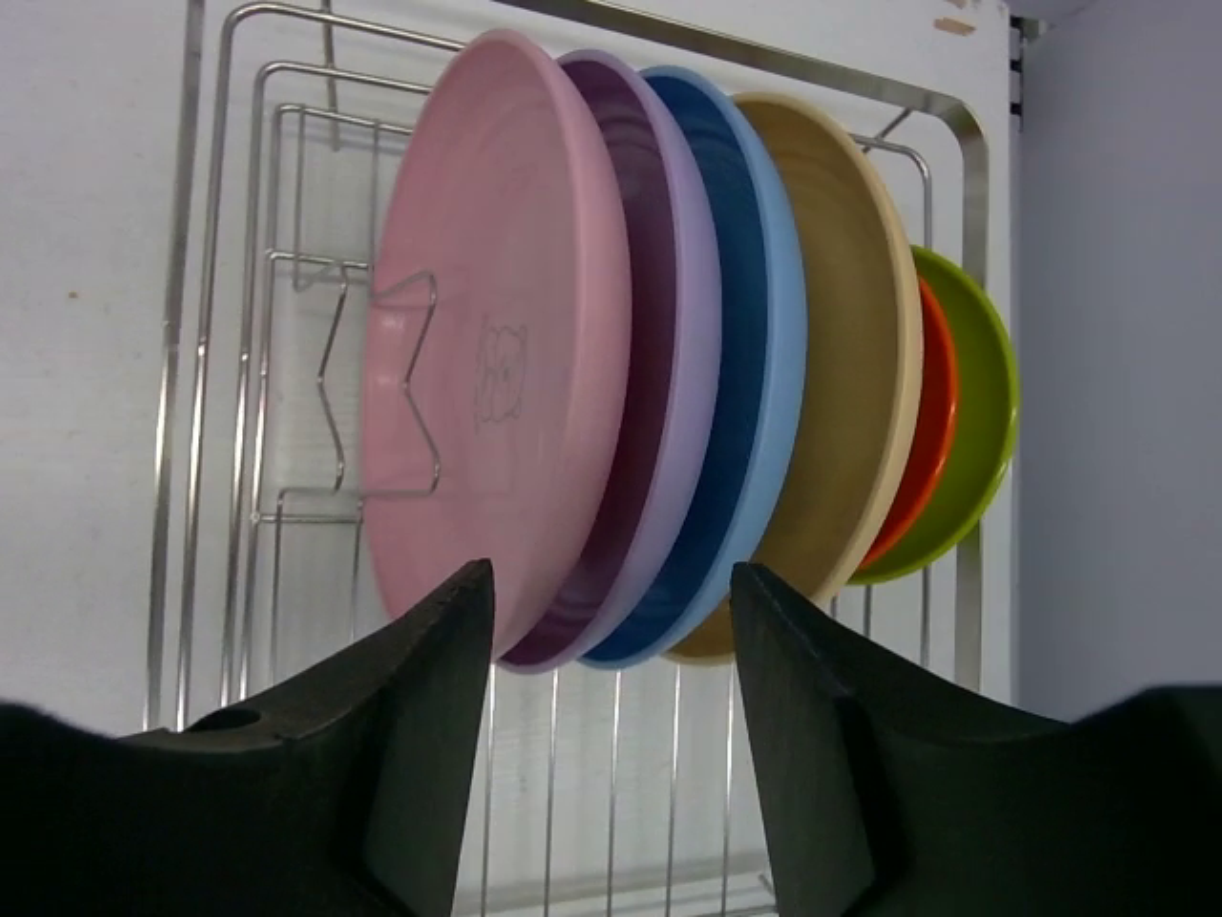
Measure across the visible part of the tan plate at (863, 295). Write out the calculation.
Physical size ~ 13.5 cm
Edges: (825, 116), (842, 585)
Size in pixels = sqrt((842 - 825)**2 + (585 - 116)**2) = 469 px
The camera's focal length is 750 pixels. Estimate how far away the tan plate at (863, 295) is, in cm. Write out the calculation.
Distance = focal length * physical size / size in pixels = 750 * 13.5 / 469 = 21.6 cm
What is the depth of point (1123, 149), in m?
0.459
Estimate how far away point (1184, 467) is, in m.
0.420
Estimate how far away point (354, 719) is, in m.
0.074
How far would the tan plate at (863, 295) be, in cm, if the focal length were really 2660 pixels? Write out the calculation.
Distance = focal length * physical size / size in pixels = 2660 * 13.5 / 469 = 76.6 cm
